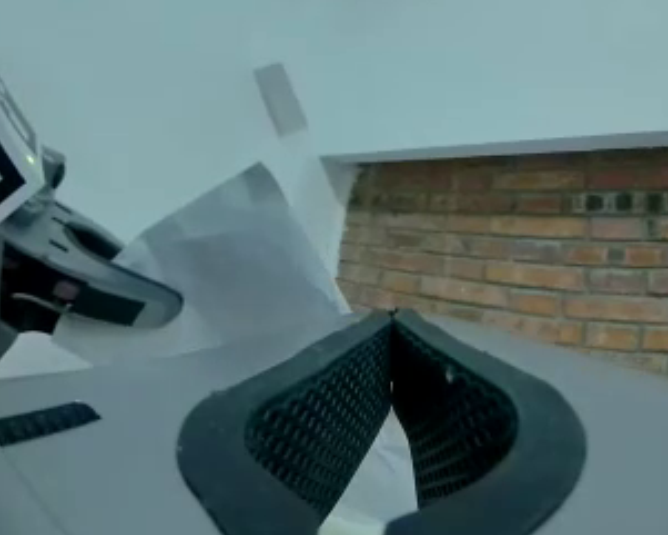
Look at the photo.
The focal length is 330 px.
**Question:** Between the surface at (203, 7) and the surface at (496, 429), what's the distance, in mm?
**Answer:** about 1124 mm

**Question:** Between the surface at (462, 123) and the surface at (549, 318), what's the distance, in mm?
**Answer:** about 491 mm

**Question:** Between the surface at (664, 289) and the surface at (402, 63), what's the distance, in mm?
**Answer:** about 864 mm

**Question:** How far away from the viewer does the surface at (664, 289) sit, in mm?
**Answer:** about 517 mm

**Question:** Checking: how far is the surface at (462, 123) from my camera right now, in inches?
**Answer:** about 27.0 in

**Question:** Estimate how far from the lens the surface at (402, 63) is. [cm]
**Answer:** about 80.5 cm

